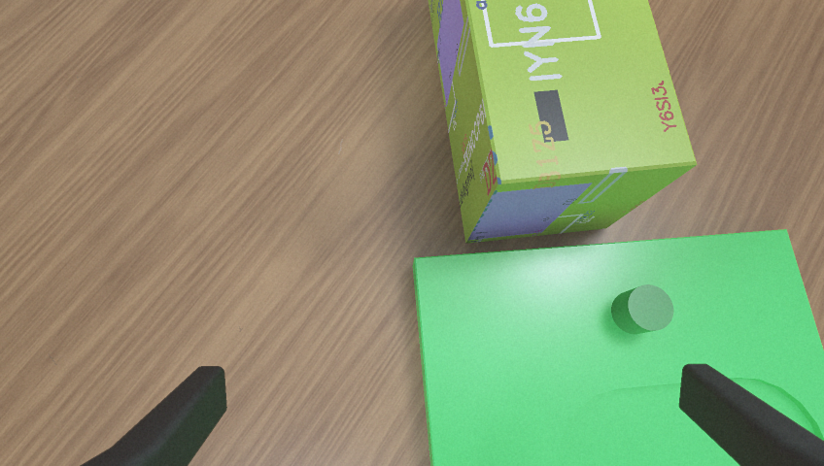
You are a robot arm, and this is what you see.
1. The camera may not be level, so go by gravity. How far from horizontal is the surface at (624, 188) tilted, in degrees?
90°
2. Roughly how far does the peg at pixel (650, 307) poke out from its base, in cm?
1.3 centimeters
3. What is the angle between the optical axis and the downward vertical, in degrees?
16°
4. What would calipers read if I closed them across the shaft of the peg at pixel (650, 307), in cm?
1.5 centimeters
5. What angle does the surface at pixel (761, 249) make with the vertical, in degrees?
90°
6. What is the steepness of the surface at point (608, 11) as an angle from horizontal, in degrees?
0°
